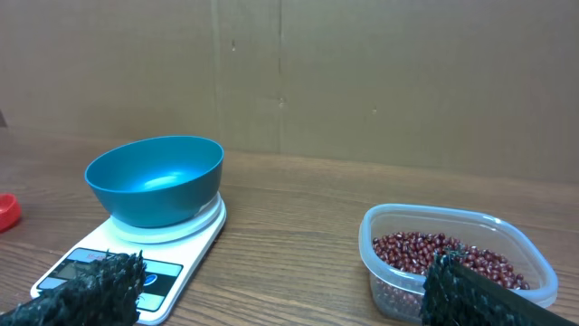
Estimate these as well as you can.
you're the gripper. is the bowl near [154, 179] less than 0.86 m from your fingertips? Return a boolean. true
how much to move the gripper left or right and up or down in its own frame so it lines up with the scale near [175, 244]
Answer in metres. 0.133 left, 0.162 down
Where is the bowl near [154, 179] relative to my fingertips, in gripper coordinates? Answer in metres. 0.202 left, 0.137 down, 0.317 forward
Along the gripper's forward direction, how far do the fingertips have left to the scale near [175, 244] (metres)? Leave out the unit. 0.201
